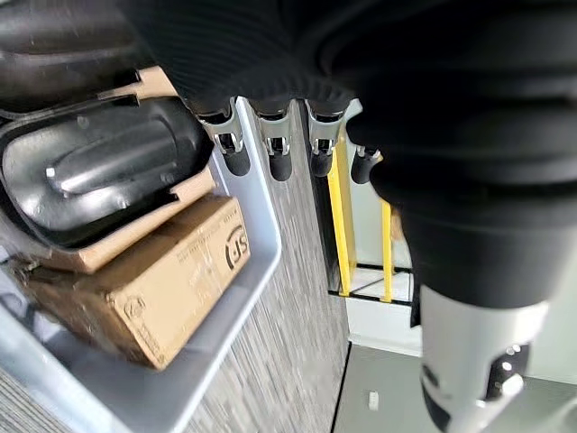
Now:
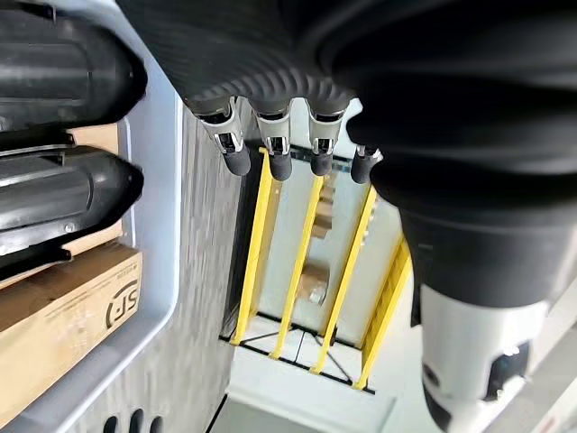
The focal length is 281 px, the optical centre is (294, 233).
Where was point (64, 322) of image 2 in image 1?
[194, 262]
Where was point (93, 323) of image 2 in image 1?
[218, 264]
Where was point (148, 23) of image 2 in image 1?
on the gripper
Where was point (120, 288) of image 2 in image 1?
[229, 232]
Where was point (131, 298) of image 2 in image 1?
[241, 242]
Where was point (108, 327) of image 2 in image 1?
[231, 268]
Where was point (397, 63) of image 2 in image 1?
on the gripper
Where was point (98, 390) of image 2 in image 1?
[240, 320]
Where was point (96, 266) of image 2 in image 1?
[203, 213]
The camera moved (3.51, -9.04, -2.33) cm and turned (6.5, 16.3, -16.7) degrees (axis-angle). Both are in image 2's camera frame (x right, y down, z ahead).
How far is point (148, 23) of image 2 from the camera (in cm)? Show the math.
In image 1: it moves with the camera, so can't triangulate
Estimated depth ≈ 6.8 cm
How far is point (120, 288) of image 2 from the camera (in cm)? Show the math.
In image 1: (229, 232)
Lens distortion: small
With the camera's turn undone = (229, 232) rotated by (-6.5, -16.3, 16.7) degrees = (136, 232)
Disparity in y = 232 − 288 = -56 px
Pixels from centre = 232 − 233 = -1 px
Depth = (focal length × move down − pixels from centre × move ahead) / disparity = (281 × (-9.04) − (-1) × (-2.33)) / (-56) = (-2540.24 − 2.33) / (-56) = -2542.57 / (-56) = 45.4 cm
